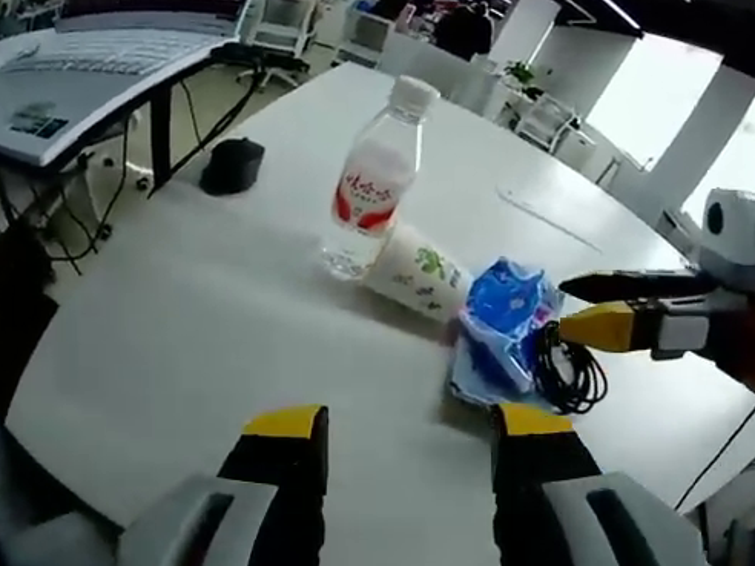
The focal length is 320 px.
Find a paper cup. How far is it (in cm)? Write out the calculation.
Position in the image: (419, 273)
Edge pixels: (405, 307), (438, 248)
Span in the image = √((438 - 405)² + (307 - 248)²) = 68 px
Physical span ≈ 5.5 cm
Distance = focal length × physical span / span in the image = 320 × 5.5 / 68 = 25.9 cm
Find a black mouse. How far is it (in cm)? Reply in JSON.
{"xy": [232, 164], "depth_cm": 28.1}
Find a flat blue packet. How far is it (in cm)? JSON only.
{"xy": [482, 375], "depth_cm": 25.8}
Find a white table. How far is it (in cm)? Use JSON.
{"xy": [217, 330], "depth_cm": 20.1}
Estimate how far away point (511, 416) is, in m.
0.090
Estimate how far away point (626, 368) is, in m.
0.376
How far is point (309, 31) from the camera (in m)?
2.133
